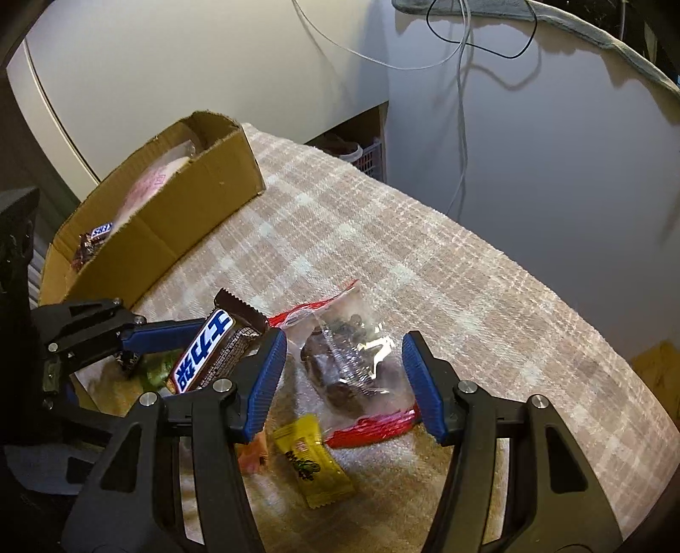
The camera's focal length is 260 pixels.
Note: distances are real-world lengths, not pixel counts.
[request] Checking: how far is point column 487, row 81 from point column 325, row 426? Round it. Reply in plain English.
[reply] Around 0.57 m, point to point.
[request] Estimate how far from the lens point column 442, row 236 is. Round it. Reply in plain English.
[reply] Close to 0.17 m.
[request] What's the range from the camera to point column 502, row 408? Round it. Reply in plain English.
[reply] It's roughly 0.06 m from the lens.
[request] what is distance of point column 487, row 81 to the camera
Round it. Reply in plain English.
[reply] Looks like 0.34 m.
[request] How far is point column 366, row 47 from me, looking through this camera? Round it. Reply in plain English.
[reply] That's 0.42 m.
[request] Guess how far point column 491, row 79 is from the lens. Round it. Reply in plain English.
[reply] The depth is 0.34 m.
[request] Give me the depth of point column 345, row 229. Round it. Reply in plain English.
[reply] I'd estimate 0.18 m.
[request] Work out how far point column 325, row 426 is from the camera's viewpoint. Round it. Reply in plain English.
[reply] The depth is 0.12 m.
